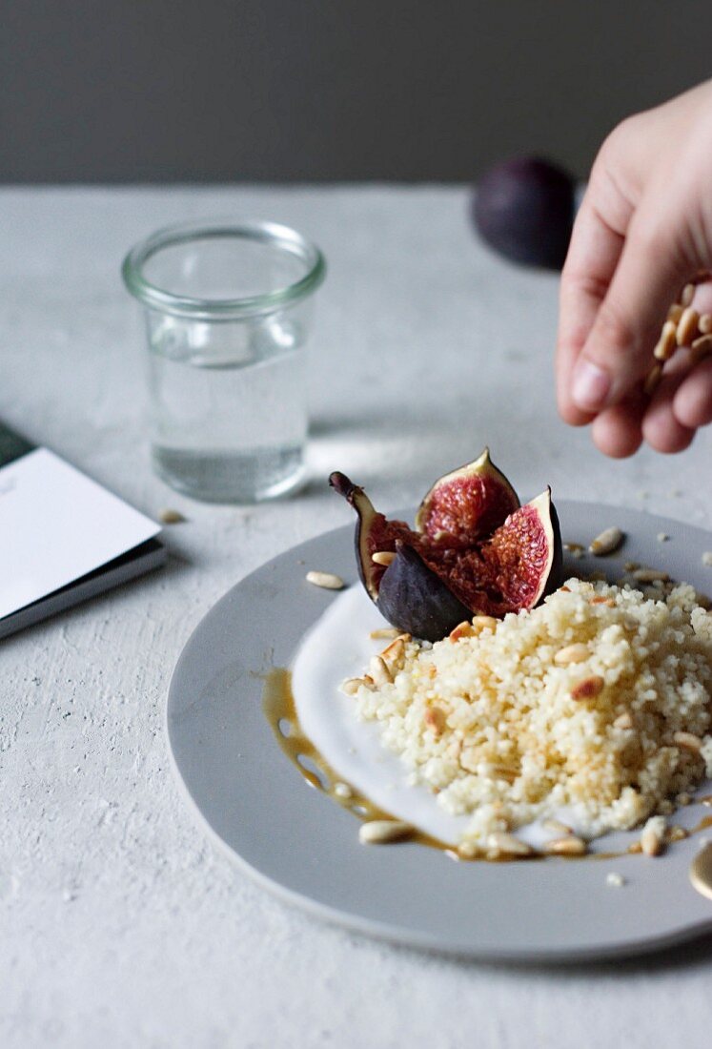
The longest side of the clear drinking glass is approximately 94 millimeters.
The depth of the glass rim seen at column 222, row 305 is 618 millimeters.
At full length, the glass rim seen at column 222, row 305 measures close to 69 millimeters.
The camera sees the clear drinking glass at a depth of 643 millimeters.
